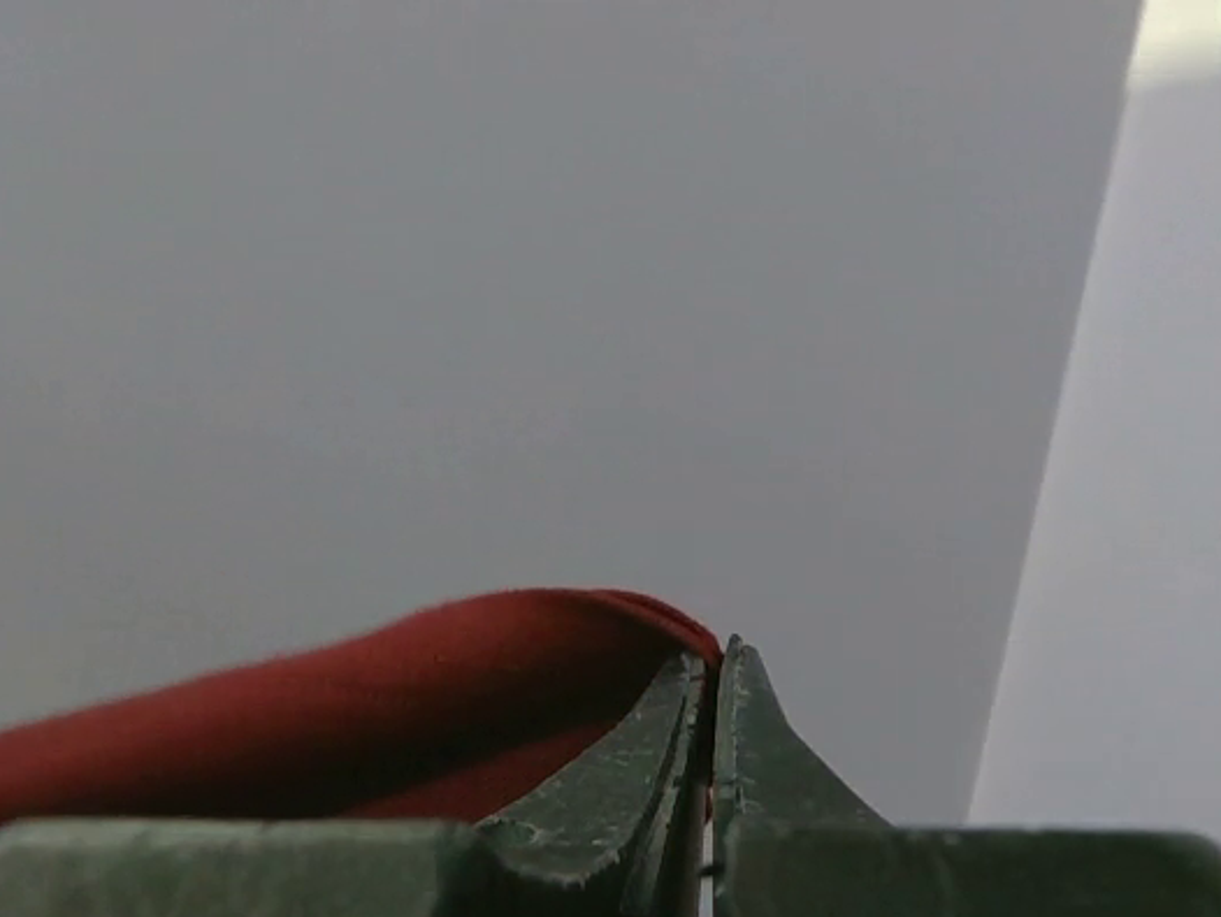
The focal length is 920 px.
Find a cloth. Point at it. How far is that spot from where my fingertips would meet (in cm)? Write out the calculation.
Where the fingertips would meet: at (716, 666), depth ≈ 14.9 cm
Cloth: at (337, 709), depth ≈ 13.7 cm
Forward = object depth - fingertip depth = 13.7 - 14.9 = -1.2 cm
Right of the fingertips ≈ -5.7 cm
Down from the fingertips ≈ 0.5 cm
Total distance = sqrt(forward^2 + right^2 + down^2) = sqrt((-1.2)^2 + (-5.7)^2 + 0.5^2) = 5.8 cm
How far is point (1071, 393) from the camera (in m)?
0.717
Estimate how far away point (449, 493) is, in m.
0.706
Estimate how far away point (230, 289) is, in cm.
63.6
